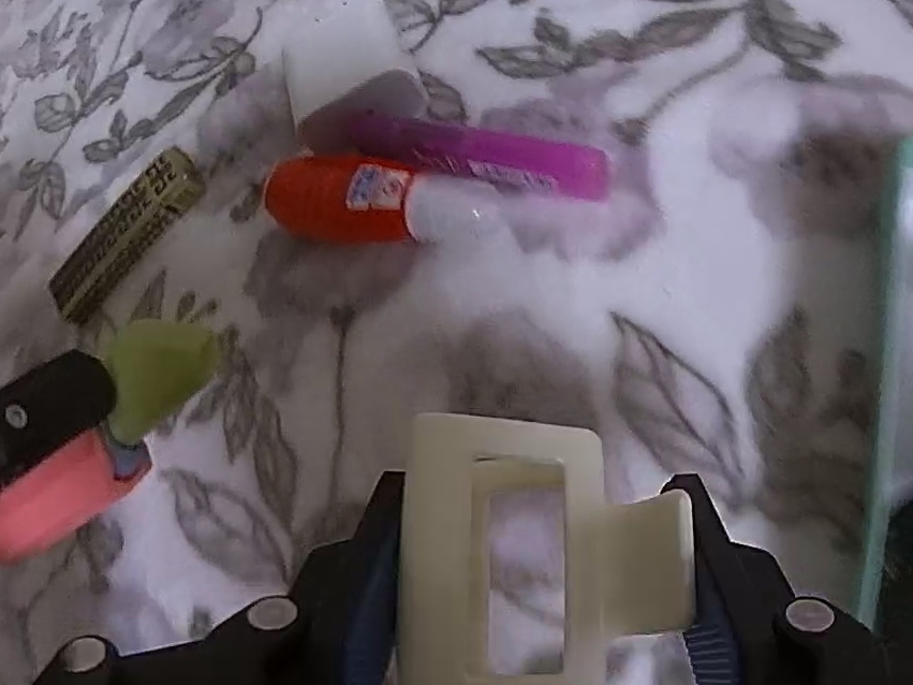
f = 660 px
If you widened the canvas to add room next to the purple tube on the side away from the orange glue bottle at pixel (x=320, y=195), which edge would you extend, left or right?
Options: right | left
right

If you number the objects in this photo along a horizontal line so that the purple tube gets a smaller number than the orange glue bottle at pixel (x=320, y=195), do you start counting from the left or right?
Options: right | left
right

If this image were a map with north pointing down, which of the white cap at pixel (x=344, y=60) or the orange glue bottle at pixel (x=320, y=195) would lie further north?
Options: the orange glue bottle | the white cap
the orange glue bottle

